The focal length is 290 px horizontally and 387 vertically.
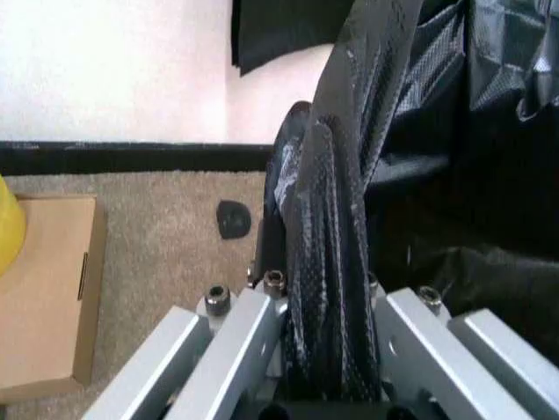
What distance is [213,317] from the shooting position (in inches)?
3.55

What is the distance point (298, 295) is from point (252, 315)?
18 mm

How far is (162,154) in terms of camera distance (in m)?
0.49

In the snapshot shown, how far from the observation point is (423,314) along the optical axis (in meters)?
0.08

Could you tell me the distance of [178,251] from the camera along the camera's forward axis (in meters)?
0.46

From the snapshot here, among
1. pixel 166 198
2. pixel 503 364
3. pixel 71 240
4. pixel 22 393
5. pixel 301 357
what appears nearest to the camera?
pixel 503 364

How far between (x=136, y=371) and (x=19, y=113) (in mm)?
468

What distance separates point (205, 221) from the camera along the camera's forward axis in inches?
19.58

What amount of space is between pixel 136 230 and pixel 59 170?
14.4 cm

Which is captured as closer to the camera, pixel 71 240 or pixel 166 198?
pixel 71 240

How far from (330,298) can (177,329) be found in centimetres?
4.5

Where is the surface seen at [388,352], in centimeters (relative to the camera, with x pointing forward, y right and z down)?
(8.3, 3.2, 3.1)

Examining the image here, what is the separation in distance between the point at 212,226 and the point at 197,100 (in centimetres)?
15.9

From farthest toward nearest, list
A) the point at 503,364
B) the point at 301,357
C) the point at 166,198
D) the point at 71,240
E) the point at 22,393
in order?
the point at 166,198, the point at 71,240, the point at 22,393, the point at 301,357, the point at 503,364

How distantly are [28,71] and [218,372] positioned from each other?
1.453ft

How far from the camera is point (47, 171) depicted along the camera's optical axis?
0.45 meters

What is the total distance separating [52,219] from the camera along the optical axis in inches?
14.63

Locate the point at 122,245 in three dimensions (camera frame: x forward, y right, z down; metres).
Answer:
(0.442, -0.245, 0.041)

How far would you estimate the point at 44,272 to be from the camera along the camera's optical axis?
13.48 inches

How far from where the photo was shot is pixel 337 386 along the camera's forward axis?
0.09 meters

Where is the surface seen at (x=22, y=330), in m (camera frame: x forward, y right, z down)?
(0.310, -0.284, 0.100)

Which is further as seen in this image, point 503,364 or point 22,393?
point 22,393

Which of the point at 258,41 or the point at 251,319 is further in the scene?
the point at 258,41
